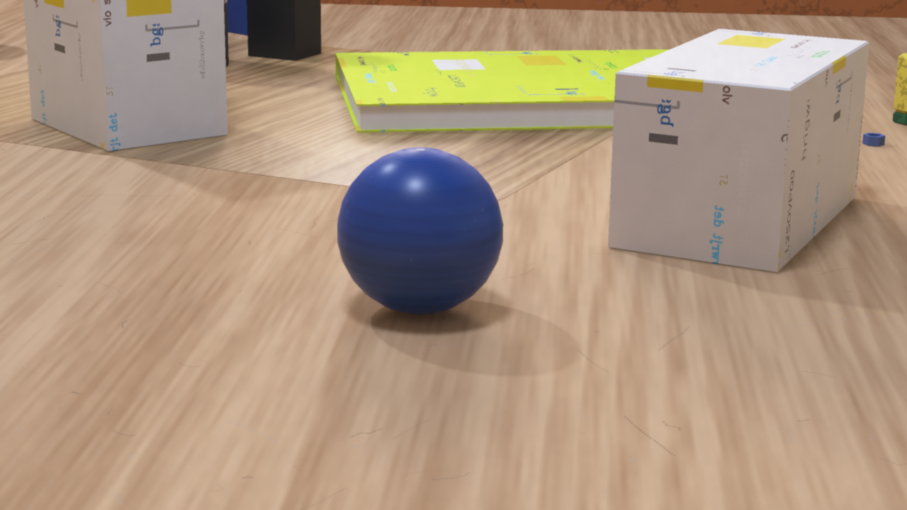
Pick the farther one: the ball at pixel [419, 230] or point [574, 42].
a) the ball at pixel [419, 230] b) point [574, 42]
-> b)
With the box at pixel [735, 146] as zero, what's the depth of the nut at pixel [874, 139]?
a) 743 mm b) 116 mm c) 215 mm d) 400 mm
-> c)
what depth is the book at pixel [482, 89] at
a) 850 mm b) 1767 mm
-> a)
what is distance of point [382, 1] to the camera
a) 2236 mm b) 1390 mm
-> b)
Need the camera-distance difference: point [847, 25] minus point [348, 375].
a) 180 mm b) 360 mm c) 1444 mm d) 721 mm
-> d)
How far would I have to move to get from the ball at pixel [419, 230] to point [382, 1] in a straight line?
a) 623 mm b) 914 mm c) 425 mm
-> b)
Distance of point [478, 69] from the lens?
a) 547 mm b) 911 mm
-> b)
